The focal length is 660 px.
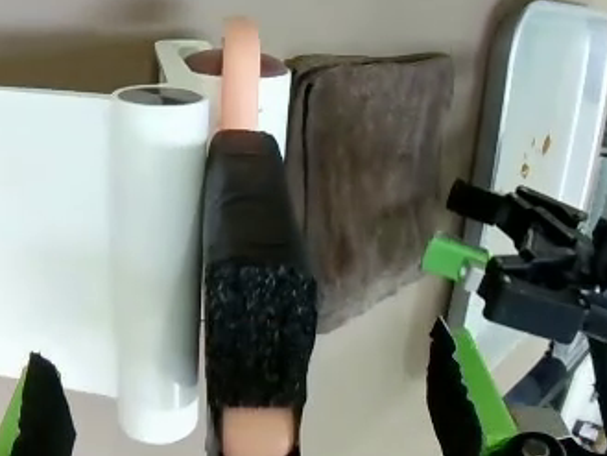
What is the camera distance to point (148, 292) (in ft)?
0.58

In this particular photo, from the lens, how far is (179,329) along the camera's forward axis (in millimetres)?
185

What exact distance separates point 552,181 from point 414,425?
314mm

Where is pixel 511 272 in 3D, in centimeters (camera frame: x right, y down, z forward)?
(11.5, 2.5, 35.5)

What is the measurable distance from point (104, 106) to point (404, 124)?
27.0 centimetres

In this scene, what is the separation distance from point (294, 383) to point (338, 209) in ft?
0.85

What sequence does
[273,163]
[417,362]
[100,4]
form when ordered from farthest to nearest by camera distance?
1. [417,362]
2. [100,4]
3. [273,163]

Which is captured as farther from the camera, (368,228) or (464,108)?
(464,108)

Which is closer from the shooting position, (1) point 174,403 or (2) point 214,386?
(2) point 214,386

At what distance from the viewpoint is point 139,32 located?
251 millimetres

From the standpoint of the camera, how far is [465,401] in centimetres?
12.2

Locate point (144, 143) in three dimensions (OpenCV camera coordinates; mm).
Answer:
(-39, -21, 161)

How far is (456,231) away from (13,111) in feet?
1.37

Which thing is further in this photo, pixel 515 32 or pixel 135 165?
pixel 515 32

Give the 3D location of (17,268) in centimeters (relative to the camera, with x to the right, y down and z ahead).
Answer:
(-8.9, 1.4, 19.5)

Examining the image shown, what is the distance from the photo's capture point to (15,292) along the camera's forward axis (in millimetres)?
199

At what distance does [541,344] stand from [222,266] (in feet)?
3.00

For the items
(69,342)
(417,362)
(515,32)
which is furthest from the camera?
(417,362)

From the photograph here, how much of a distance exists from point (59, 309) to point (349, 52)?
8.98 inches

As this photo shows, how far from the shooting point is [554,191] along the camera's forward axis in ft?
2.44

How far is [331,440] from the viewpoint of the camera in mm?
502

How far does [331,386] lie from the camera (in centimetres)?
46.9

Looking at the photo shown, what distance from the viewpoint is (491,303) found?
35.4 centimetres
